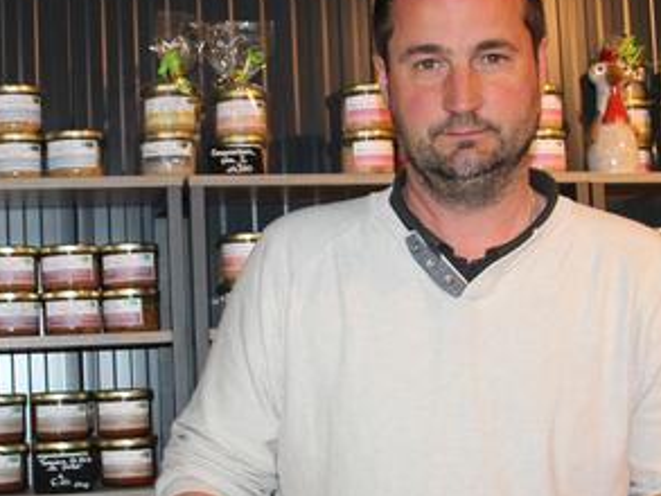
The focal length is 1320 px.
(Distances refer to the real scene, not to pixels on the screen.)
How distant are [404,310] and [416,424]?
140 mm

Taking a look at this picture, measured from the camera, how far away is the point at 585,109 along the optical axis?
3.37 m

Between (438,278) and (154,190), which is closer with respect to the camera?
(438,278)

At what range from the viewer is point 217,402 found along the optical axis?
1.57 metres

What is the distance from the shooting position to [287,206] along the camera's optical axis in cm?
311

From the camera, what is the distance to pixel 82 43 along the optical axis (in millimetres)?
3151

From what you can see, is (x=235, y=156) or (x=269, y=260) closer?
(x=269, y=260)

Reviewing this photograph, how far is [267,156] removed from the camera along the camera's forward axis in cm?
292

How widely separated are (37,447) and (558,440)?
1531mm

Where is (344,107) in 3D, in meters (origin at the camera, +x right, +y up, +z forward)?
(0.03, 0.32, 3.00)

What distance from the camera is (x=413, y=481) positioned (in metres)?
1.48

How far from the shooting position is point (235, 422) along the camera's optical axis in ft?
5.13

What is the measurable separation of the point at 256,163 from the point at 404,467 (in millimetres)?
1451

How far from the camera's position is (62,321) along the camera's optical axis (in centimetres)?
276

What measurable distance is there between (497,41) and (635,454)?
517mm

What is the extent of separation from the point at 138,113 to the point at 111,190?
382 mm

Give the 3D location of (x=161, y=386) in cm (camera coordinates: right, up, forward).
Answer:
(-40, -33, 308)

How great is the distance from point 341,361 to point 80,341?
130 centimetres

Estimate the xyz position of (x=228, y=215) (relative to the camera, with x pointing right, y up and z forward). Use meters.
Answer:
(-0.24, 0.08, 3.15)

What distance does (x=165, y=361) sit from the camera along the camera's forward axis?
308cm

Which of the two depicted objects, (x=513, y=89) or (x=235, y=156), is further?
(x=235, y=156)
